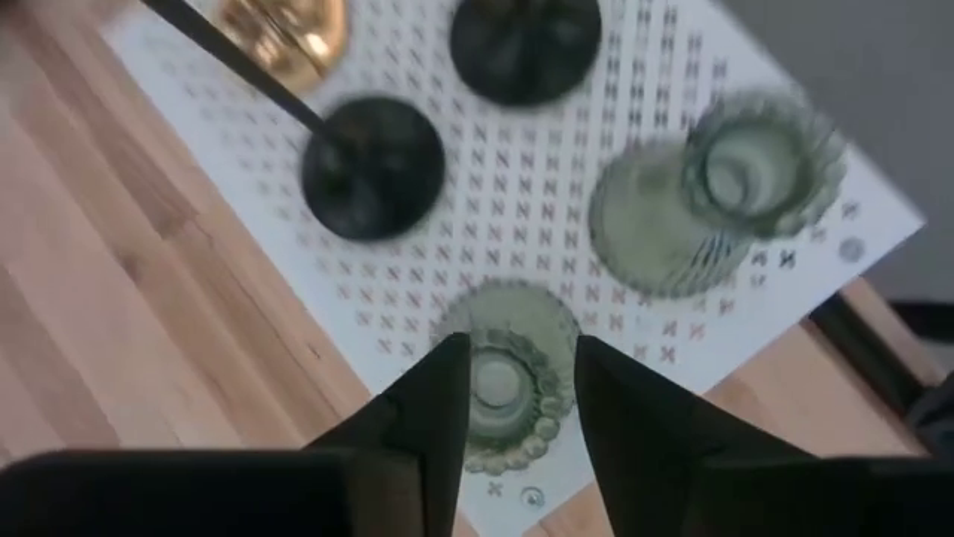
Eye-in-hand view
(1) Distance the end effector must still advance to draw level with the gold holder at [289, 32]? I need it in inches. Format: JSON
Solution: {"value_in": 5.9}
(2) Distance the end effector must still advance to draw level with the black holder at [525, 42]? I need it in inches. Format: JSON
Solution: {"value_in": 5.3}
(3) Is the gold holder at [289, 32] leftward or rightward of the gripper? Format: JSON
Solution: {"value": "left"}
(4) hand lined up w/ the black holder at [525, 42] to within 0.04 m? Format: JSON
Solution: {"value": false}
